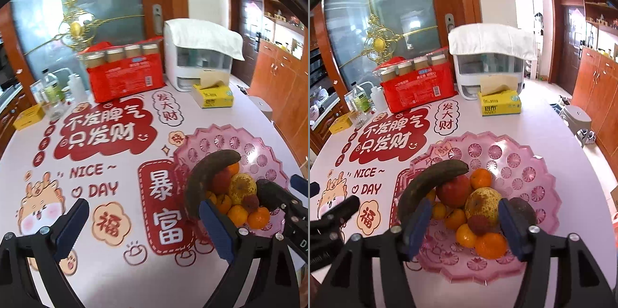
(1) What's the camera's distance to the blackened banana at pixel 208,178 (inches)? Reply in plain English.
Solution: The depth is 8.5 inches.
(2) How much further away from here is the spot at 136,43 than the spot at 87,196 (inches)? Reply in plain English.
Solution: Around 5.2 inches deeper.
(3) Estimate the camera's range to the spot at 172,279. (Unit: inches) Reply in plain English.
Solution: 7.3 inches or so.
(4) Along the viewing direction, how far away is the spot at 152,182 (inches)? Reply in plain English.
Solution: 12.3 inches or so.
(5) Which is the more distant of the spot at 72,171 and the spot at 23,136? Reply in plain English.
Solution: The more distant is the spot at 23,136.
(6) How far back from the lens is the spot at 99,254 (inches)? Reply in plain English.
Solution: Depth: 8.5 inches.
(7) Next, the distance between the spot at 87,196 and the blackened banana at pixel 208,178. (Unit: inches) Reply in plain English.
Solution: That's roughly 10.0 inches.
